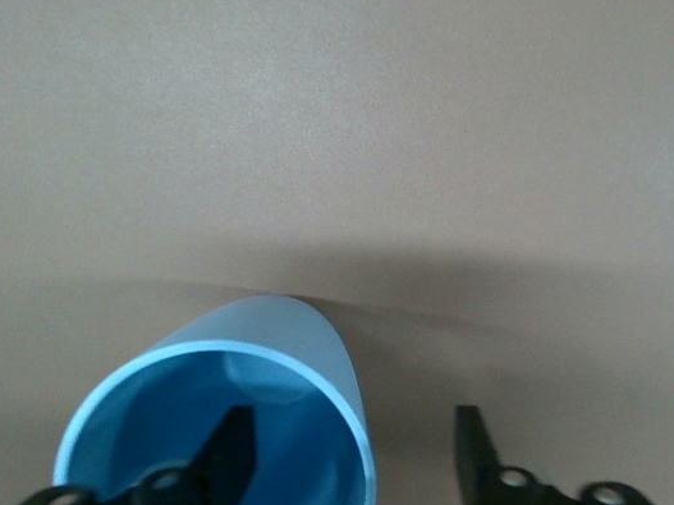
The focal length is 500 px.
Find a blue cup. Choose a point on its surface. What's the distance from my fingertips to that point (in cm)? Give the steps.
Where the fingertips would meet: pixel (354, 428), depth ≈ 16.4 cm
Blue cup: pixel (266, 353), depth ≈ 12.7 cm
Ahead = object depth − fingertip depth = 12.7 − 16.4 = -3.7 cm
Right of the fingertips ≈ -2.0 cm
Down from the fingertips ≈ -3.3 cm
Distance = √(ahead² + right² + down²) = √((-3.7)² + (-2.0)² + (-3.3)²) = 5.3 cm
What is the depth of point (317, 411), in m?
0.21
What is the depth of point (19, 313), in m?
0.23
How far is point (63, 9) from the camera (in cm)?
21.2
